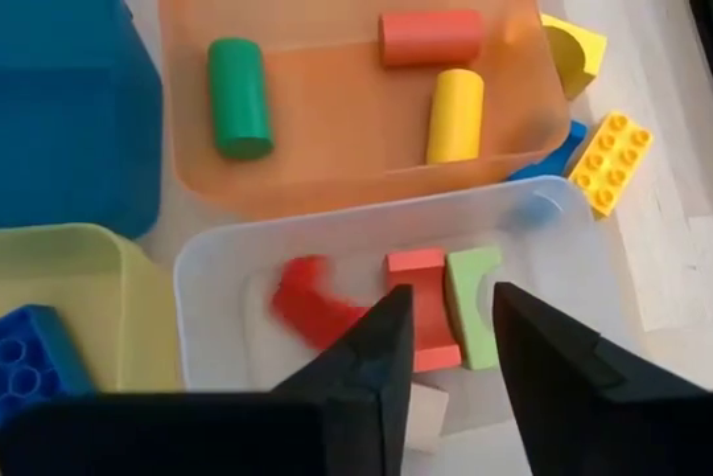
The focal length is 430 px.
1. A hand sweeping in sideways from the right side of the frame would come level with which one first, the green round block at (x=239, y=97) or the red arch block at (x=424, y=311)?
The red arch block
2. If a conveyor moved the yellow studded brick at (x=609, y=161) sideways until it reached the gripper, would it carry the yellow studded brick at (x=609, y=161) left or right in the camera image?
Left
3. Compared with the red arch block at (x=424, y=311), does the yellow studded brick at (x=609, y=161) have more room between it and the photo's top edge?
No
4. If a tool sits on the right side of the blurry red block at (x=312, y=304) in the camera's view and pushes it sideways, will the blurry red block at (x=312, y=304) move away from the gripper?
Yes
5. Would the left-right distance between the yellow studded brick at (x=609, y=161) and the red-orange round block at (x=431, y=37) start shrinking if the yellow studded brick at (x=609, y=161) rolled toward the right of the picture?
No
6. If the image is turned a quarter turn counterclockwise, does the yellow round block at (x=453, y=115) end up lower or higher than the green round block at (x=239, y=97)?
Higher
